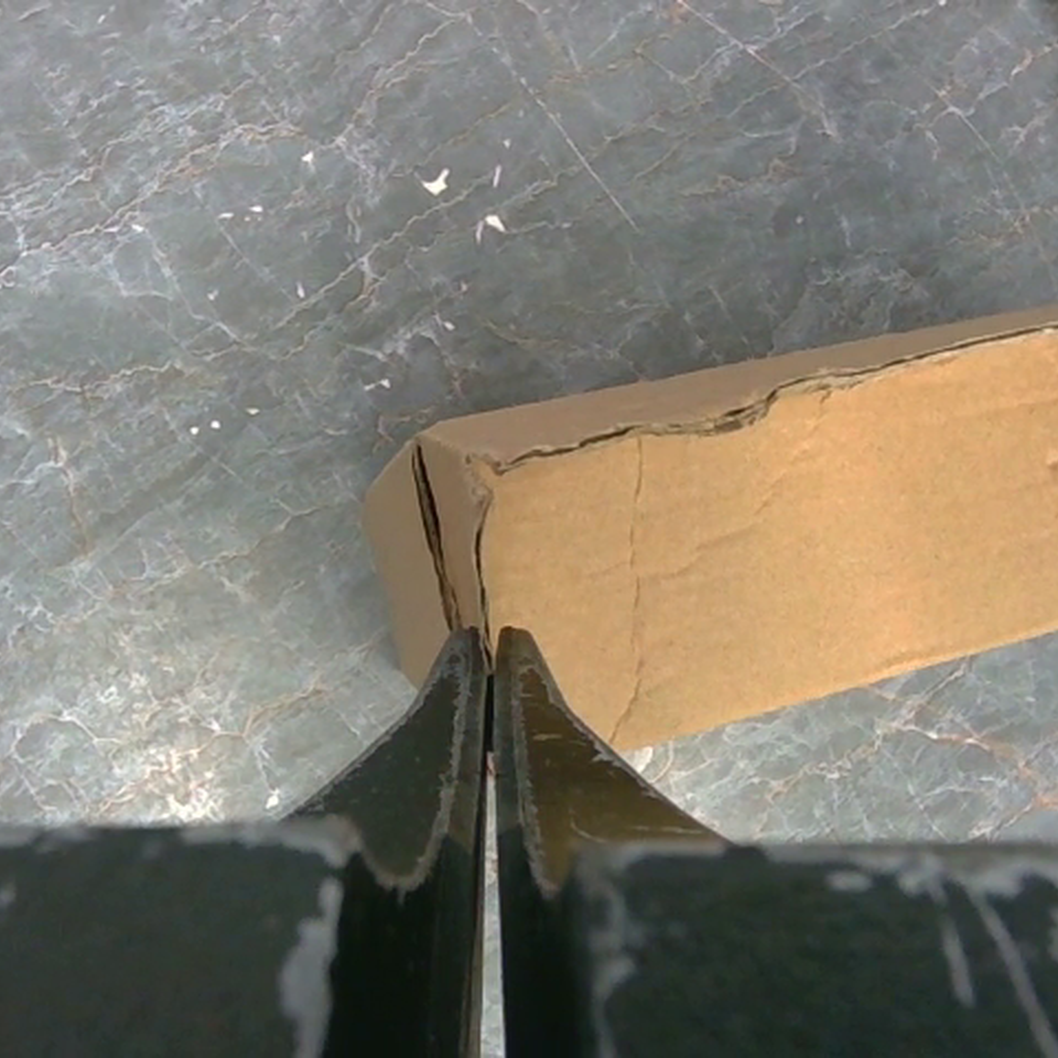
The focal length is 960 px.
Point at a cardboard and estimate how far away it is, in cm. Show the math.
Location: (783, 527)
Edges: (885, 337), (948, 657)
Size in pixels = √((948 − 885)² + (657 − 337)²) = 326 px
Physical size ≈ 6.3 cm
Depth = focal length × physical size / size in pixels = 960 × 6.3 / 326 = 18.6 cm
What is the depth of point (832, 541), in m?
0.17
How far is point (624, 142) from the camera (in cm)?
36.0
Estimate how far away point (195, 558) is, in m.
0.33
